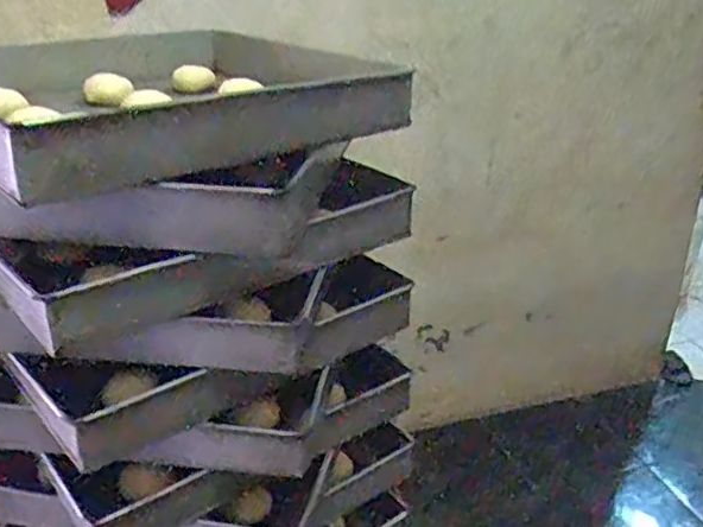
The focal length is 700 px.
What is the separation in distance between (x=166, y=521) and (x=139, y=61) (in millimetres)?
619

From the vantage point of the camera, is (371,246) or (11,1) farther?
(11,1)

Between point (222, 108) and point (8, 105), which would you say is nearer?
point (222, 108)

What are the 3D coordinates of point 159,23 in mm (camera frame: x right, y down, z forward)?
(-448, -563, 1653)

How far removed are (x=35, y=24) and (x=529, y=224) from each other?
4.094 feet

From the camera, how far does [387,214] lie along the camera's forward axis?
78.7cm

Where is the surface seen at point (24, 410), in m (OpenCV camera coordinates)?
(-0.330, 0.148, 0.718)

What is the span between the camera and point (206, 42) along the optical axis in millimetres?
1021

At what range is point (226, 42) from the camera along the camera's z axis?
1.021 meters

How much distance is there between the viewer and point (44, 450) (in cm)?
74.0

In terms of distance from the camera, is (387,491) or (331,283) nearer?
(331,283)

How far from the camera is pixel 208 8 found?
1.622m

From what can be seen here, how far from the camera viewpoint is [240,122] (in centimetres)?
62.0

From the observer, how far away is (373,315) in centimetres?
84.5

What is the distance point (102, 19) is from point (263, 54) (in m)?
0.804

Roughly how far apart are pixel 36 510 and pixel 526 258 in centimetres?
70.9

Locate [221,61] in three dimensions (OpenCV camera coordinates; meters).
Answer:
(-0.192, -0.300, 1.041)

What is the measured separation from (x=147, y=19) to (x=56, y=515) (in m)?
1.219

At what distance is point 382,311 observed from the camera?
84.7cm

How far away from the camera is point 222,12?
1.665 metres

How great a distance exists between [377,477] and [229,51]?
638mm

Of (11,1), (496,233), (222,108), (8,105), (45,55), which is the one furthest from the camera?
(11,1)

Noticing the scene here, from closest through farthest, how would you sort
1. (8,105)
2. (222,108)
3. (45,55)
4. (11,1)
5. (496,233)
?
1. (222,108)
2. (8,105)
3. (45,55)
4. (496,233)
5. (11,1)
